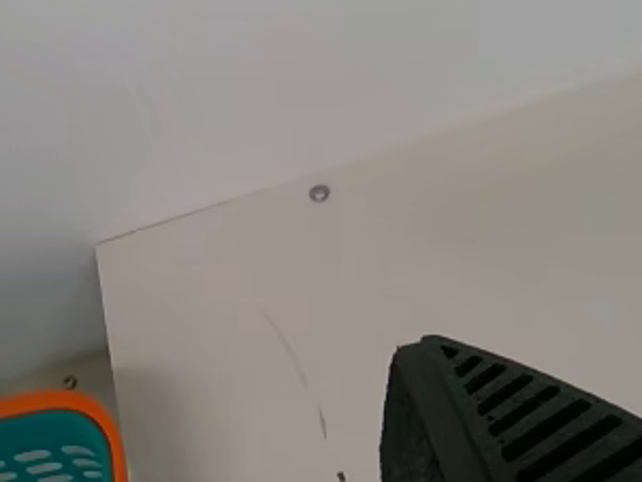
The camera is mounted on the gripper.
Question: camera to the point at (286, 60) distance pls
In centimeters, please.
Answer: It's 52.4 centimetres away.

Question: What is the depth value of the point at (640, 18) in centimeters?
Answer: Maybe 57.9 centimetres.

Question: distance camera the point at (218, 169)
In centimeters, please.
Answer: It's about 58.1 centimetres away.

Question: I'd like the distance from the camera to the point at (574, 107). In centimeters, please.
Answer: It's 61.0 centimetres away.

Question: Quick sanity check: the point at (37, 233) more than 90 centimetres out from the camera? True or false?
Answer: false

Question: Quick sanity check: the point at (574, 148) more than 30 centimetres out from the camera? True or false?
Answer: true

